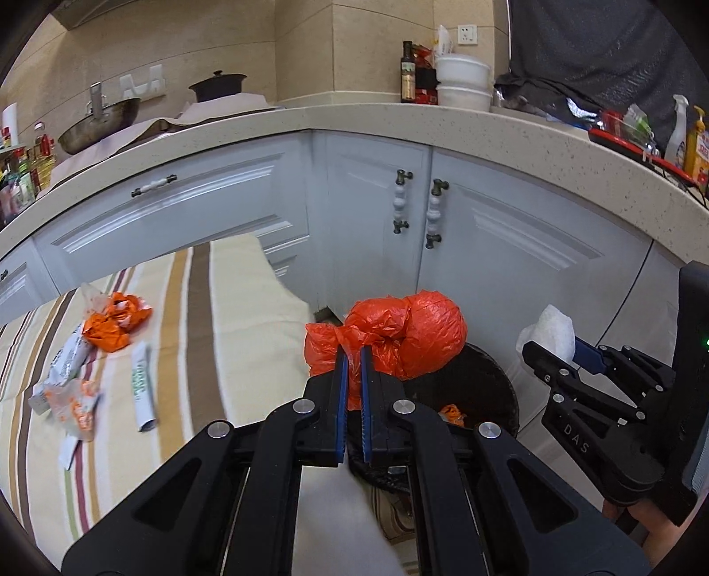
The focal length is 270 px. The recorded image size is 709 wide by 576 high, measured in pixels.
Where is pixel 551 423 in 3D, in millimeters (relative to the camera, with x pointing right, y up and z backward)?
(98, -69, -98)

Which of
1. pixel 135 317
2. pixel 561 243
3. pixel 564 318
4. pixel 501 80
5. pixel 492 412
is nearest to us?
pixel 564 318

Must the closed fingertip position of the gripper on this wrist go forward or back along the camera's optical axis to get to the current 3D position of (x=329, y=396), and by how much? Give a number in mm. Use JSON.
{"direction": "back", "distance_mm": 47}

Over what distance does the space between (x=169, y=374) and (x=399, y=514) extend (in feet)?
1.942

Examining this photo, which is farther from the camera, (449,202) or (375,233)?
(375,233)

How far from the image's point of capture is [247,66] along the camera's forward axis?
808 mm

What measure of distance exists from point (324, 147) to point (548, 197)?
1.758 ft

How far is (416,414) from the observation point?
2.88 inches

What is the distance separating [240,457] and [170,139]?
632 mm

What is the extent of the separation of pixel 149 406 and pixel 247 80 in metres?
1.230

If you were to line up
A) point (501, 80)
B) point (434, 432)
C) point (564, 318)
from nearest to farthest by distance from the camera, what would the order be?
1. point (434, 432)
2. point (564, 318)
3. point (501, 80)

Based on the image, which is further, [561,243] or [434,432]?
[561,243]

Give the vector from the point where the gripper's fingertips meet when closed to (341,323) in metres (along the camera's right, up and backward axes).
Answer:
(-0.053, -0.105, -0.914)

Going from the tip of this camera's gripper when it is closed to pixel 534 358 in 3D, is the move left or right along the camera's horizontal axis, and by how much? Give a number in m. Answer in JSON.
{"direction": "right", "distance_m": 0.122}

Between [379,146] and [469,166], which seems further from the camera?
[379,146]

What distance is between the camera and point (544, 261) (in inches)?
11.50

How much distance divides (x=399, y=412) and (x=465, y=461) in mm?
25

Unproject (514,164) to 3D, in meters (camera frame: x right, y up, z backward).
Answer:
(0.182, 0.140, -0.253)

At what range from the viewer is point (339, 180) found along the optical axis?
0.623 metres

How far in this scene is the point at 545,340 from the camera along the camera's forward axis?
161 millimetres

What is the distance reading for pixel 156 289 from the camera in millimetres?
280

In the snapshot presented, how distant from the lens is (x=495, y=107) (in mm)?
667

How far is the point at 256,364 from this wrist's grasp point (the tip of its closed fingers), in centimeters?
10.8

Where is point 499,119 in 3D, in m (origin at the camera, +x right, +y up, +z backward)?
(0.163, 0.191, -0.238)

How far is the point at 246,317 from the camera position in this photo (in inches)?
9.61

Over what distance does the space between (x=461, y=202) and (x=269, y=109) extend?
1.732 feet

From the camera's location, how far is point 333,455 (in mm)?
62
